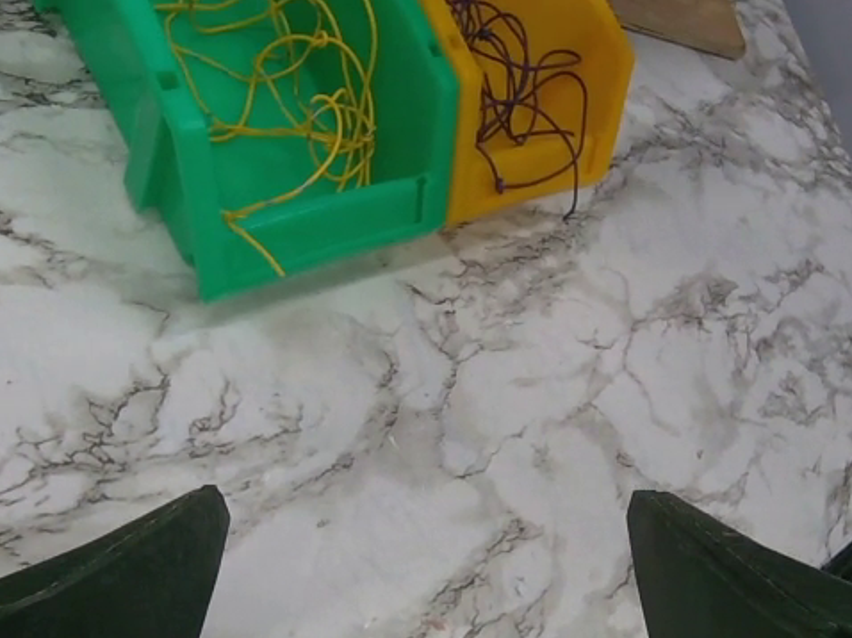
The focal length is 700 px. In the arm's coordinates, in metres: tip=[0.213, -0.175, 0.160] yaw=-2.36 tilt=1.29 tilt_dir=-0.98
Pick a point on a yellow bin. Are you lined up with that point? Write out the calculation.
Yellow bin: pixel (565, 16)
Going straight down, the gripper lands at: (238, 586)
Offset right in the picture ≈ 0.116 m
Offset up in the picture ≈ 0.291 m
Picture right, in the arm's axes = (cos(yaw), sin(yaw)) = (cos(-2.36), sin(-2.36)) = (-0.710, -0.704)
Picture up, in the arm's axes = (-sin(yaw), cos(yaw)) = (0.704, -0.710)
Move = offset right * picture right + offset up * picture up = 0.116 * (-0.710, -0.704) + 0.291 * (0.704, -0.710) = (0.123, -0.288) m
Goal = tip + move = (0.213, -0.175) + (0.123, -0.288) = (0.336, -0.463) m
Distance to move = sqrt(0.123^2 + (-0.288)^2) = 0.313 m
Lined up (within 0.02 m)? 0.313 >= 0.02, so no
